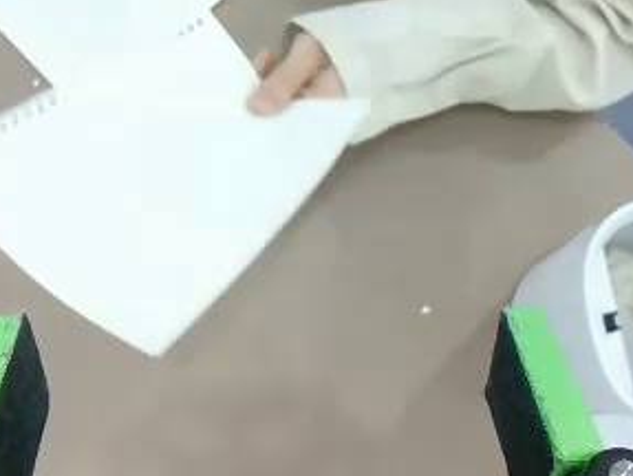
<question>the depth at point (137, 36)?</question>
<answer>~57.7 cm</answer>
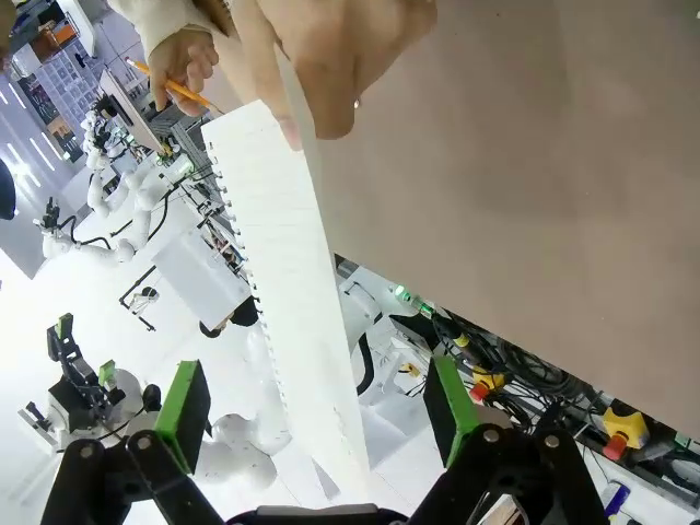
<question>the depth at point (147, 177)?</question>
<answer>~217.7 cm</answer>
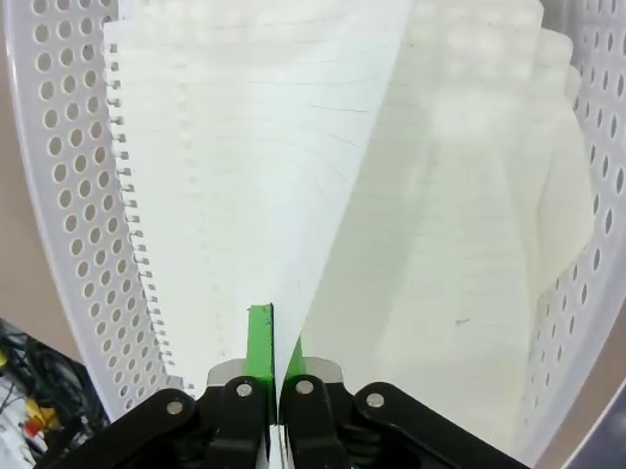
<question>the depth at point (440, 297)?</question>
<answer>~17.5 cm</answer>
